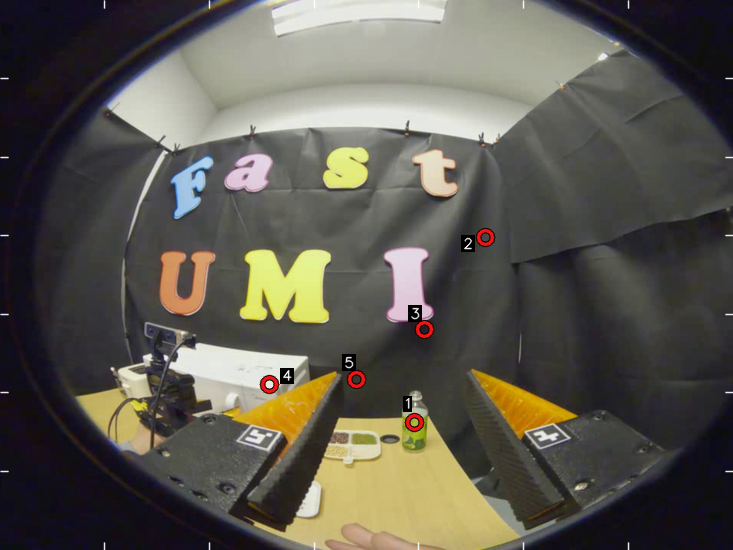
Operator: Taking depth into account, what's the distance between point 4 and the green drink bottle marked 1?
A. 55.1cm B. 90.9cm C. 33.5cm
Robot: C
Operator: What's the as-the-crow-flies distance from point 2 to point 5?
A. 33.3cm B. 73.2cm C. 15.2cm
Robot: B
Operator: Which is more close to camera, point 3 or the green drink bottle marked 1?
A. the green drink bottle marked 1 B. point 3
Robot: A
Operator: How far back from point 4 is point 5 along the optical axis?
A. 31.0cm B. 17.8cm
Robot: A
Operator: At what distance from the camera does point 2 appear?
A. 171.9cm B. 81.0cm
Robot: B
